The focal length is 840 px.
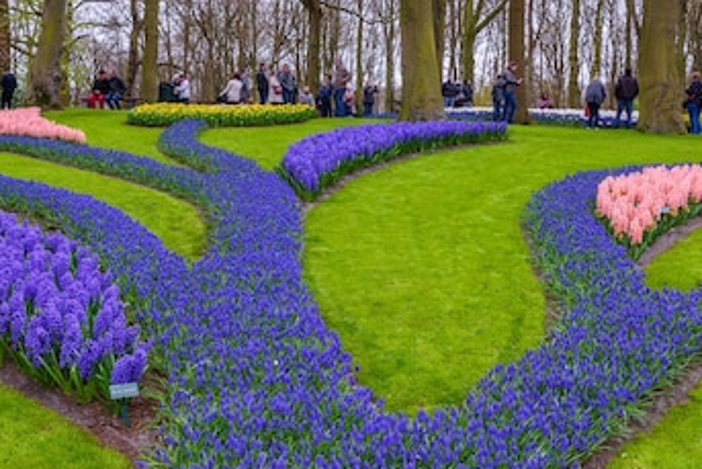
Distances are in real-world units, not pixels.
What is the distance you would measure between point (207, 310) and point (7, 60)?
111ft

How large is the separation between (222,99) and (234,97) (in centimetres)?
189

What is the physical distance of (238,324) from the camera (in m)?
5.43

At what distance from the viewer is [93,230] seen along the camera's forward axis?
26.0ft

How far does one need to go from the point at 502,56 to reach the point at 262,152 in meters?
42.4

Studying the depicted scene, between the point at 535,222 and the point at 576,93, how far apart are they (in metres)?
30.8

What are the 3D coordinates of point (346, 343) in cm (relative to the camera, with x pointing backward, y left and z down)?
(-627, 4, 81)

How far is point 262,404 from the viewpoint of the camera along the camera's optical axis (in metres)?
4.39

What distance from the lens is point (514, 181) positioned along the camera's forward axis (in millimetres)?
12479

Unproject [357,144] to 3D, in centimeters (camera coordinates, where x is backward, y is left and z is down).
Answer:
(-1311, -9, -141)

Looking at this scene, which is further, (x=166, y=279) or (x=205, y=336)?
(x=166, y=279)

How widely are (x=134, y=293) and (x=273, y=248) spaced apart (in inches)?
62.7

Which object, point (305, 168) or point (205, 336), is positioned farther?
point (305, 168)

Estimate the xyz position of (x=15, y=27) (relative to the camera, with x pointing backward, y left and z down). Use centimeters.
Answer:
(-3783, 1546, -952)

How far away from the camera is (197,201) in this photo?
10.5 m

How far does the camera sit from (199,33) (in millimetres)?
54336

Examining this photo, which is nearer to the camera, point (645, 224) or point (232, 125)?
point (645, 224)

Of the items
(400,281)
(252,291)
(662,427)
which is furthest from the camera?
(400,281)

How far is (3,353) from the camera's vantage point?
17.5 feet

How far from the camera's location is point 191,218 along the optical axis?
9.87 meters

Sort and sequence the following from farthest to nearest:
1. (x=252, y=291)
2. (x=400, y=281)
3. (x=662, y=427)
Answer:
(x=400, y=281) > (x=252, y=291) > (x=662, y=427)

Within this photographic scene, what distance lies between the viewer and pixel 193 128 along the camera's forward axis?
17933mm

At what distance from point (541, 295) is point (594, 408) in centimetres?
277
